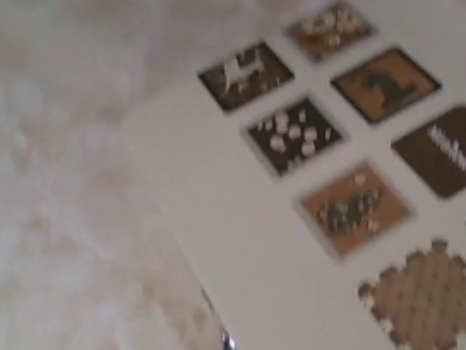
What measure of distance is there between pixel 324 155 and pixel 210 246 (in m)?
0.06

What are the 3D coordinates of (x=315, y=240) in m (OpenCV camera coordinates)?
(0.033, 0.026, 0.261)

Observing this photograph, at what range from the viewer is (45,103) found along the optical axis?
0.50 metres

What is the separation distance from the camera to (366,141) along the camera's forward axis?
285 mm

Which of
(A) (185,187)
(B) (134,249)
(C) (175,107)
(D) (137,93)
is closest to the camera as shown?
(A) (185,187)

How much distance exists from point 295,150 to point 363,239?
0.186ft

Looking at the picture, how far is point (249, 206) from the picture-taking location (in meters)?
0.28

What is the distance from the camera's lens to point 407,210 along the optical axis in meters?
0.26

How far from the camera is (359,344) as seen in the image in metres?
0.23

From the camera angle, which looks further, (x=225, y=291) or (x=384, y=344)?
(x=225, y=291)

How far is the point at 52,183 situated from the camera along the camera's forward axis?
0.45m

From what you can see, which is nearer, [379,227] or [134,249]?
[379,227]

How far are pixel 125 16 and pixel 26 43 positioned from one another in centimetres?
8.3

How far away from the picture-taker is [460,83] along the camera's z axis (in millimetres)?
292

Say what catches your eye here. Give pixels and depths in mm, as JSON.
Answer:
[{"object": "patterned box", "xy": [273, 208], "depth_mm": 277}]

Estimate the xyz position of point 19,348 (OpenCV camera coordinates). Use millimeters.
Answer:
(-113, 93, 371)

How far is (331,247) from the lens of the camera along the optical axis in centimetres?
25.6

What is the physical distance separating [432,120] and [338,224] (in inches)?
2.52
